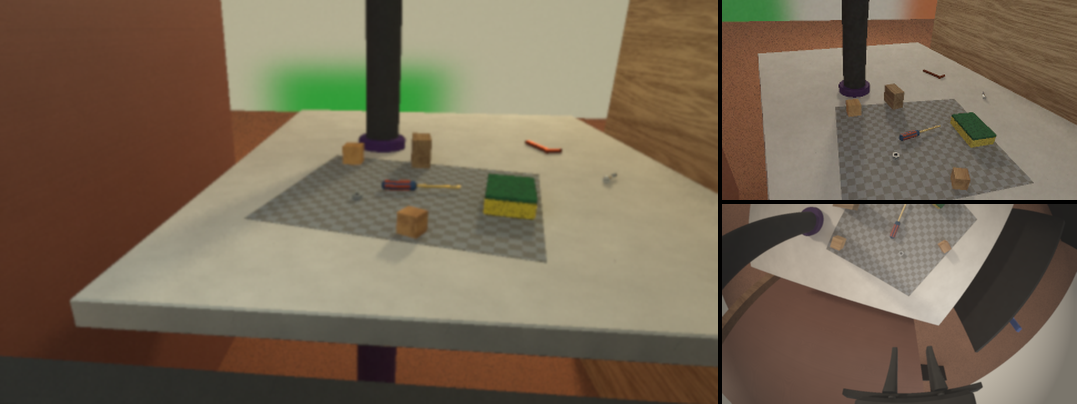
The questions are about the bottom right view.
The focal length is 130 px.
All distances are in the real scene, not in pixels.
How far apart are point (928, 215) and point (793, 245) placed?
17.10 inches

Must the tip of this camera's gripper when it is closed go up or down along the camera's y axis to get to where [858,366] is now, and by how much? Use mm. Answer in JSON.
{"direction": "down", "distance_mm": 210}

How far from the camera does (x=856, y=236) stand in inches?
12.06

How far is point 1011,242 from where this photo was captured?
399mm

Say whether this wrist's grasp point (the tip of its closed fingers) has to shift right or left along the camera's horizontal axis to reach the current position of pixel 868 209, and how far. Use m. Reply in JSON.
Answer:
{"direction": "left", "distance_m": 0.094}

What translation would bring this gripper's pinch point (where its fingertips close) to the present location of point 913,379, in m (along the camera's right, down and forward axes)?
(0.051, 0.293, 0.384)

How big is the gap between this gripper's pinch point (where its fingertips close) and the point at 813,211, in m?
0.401

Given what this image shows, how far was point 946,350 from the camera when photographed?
191.2 cm

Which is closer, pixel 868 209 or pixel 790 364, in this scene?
pixel 868 209

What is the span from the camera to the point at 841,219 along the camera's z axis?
0.889ft

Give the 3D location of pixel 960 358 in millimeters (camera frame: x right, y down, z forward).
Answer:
(1189, 1059, 2153)

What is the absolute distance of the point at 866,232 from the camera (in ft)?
0.987

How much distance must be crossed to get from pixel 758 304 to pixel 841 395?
25.44 inches

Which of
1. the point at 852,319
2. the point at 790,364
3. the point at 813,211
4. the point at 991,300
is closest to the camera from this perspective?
the point at 813,211

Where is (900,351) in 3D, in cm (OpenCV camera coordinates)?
(0.4, 23.4, 60.0)

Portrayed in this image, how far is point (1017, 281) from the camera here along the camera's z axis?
0.361 m

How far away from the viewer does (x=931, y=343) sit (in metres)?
1.752

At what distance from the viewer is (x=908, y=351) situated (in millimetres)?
616

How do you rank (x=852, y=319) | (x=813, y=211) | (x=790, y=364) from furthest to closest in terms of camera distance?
(x=852, y=319) → (x=790, y=364) → (x=813, y=211)

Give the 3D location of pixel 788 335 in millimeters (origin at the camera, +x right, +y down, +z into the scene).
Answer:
(-485, 137, 396)

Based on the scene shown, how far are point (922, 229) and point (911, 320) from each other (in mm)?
606

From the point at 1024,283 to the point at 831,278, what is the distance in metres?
0.725

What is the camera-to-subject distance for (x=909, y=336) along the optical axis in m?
0.705

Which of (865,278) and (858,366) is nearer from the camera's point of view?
(865,278)

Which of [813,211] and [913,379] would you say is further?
[913,379]

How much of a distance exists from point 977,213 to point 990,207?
0.185ft

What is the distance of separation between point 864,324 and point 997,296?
670 mm
